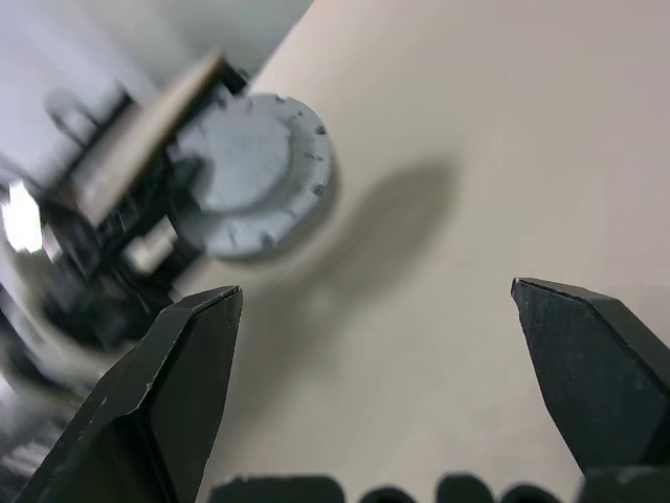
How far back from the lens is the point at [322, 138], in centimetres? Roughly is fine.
The camera is 17 centimetres from the point at [322, 138].
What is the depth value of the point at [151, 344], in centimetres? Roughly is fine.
It's about 7 centimetres away.
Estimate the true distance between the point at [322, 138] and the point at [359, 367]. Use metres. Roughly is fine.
The distance is about 0.10 metres.
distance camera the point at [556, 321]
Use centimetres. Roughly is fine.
It's 8 centimetres away.
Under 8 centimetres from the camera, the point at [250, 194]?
no
